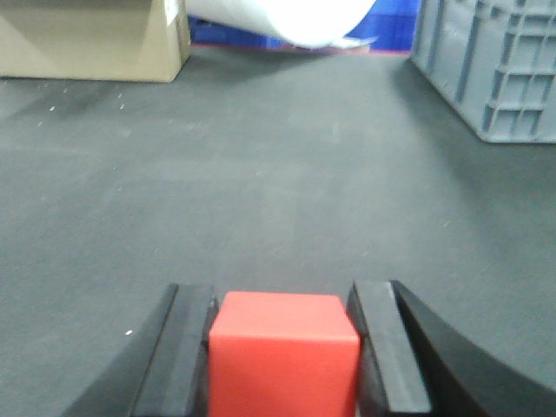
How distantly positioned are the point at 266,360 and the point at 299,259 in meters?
0.435

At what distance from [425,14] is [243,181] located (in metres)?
0.748

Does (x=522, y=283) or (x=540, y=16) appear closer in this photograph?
(x=522, y=283)

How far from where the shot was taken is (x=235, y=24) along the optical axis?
46.29 inches

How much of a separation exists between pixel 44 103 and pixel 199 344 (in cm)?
100.3

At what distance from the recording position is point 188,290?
0.101m

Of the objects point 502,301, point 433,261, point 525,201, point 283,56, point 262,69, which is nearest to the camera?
point 502,301

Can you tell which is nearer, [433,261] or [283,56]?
[433,261]

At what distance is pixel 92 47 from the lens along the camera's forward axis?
39.91 inches

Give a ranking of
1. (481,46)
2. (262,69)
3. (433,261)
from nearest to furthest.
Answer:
(433,261)
(481,46)
(262,69)

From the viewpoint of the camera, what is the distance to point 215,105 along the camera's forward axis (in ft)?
3.053

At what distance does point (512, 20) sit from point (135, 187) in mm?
640

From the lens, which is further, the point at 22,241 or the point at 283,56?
the point at 283,56

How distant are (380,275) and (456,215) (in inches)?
6.81

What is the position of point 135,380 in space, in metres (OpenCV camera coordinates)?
(-0.024, 0.032, 0.074)

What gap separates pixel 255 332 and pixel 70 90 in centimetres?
106.2

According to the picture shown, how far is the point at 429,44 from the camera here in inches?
42.42

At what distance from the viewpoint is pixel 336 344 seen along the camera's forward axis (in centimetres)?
8.9

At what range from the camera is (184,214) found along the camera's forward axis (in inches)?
23.65

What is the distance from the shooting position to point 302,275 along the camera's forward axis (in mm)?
500

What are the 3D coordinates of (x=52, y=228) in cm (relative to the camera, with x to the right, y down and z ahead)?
(-29.8, 4.7, 57.3)

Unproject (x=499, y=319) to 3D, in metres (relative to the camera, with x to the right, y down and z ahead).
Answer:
(0.226, 0.130, 0.446)

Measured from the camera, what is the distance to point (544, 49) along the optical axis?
675 millimetres
